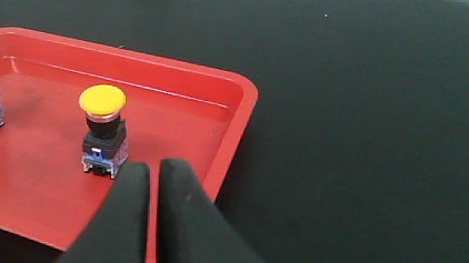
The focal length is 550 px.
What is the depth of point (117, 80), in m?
0.612
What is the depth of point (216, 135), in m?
0.530
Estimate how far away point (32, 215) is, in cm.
44.8
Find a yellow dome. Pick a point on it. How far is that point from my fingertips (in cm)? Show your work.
Where the fingertips would meet: pixel (153, 202), depth ≈ 12.0 cm
Yellow dome: pixel (102, 99), depth ≈ 45.6 cm
Forward = object depth − fingertip depth = 45.6 − 12.0 = 33.6 cm
Right of the fingertips ≈ -4.2 cm
Down from the fingertips ≈ -0.2 cm
Distance = √(forward² + right² + down²) = √(33.6² + (-4.2)² + (-0.2)²) = 33.9 cm
